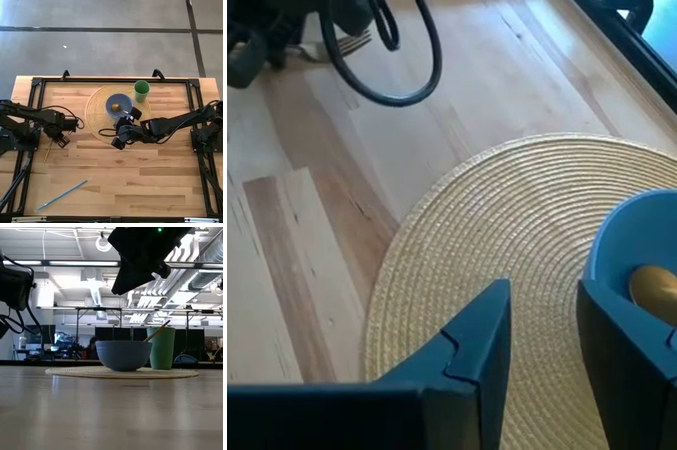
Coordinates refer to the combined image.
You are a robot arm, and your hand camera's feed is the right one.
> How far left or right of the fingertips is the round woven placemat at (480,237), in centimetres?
Left: 3.3 cm.
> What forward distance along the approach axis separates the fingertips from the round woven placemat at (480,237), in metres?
0.186 m.
